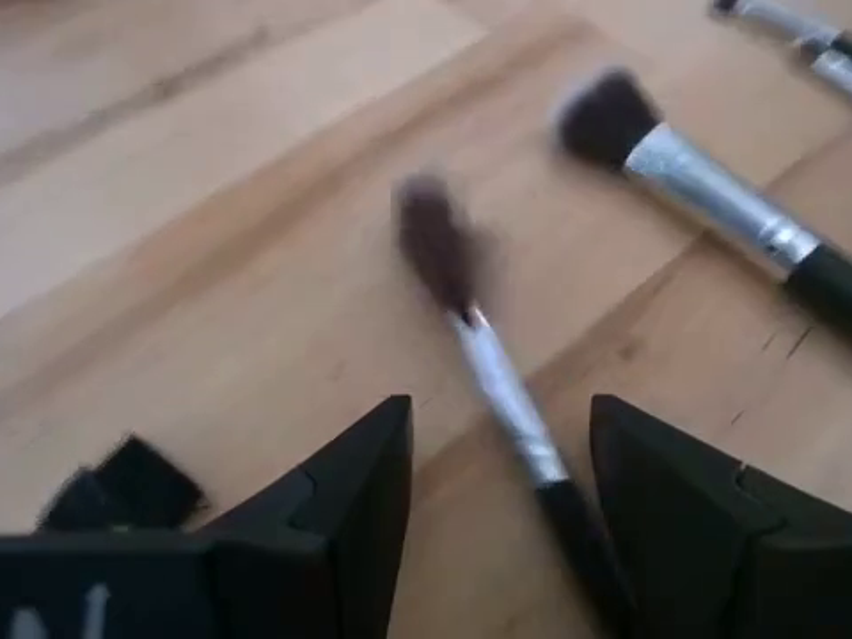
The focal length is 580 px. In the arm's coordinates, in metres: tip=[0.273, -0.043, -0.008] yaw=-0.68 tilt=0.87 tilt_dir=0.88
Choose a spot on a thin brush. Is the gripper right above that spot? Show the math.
Thin brush: at (483, 347)
Going straight down, the gripper lands at: (504, 425)
Offset right in the picture: about -0.004 m
Offset up in the picture: about 0.016 m
Picture right, in the arm's axes = (cos(yaw), sin(yaw)) = (cos(-0.68), sin(-0.68)) = (0.778, -0.629)
Picture up, in the arm's axes = (-sin(yaw), cos(yaw)) = (0.629, 0.778)
Move = offset right * picture right + offset up * picture up = -0.004 * (0.778, -0.629) + 0.016 * (0.629, 0.778) = (0.007, 0.015) m
Goal = tip + move = (0.273, -0.043) + (0.007, 0.015) = (0.280, -0.028) m
Length of the move = sqrt(0.007^2 + 0.015^2) = 0.017 m
Lined up (within 0.02 m)? 0.017 < 0.02, so yes
